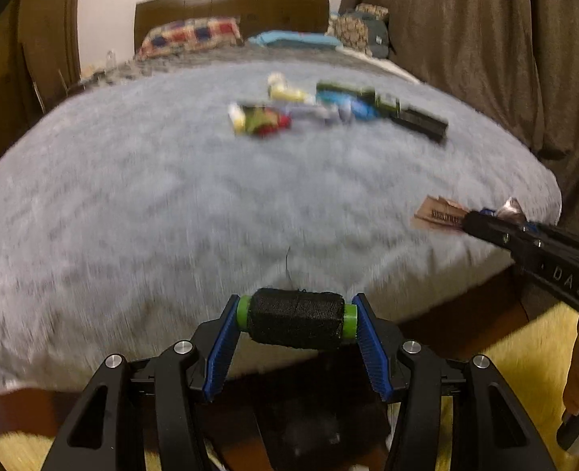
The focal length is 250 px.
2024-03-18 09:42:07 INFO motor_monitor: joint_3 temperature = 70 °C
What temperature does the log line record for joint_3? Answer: 70 °C
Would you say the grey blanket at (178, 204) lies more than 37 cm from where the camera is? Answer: nope
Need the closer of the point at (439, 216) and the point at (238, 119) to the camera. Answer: the point at (439, 216)
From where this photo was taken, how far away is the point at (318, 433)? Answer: approximately 42.4 cm
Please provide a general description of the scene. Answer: A broad surface covered in pale grey material extends across the view, with a cluster of small multicoloured items towards its far side. Black mechanical parts are visible in the foreground and at the right edge. Yellow material appears in the lower corners, and brown furnishings and fabric are visible in the background.
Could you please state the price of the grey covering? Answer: The photo does not show its price.
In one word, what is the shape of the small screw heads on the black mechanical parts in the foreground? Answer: Round
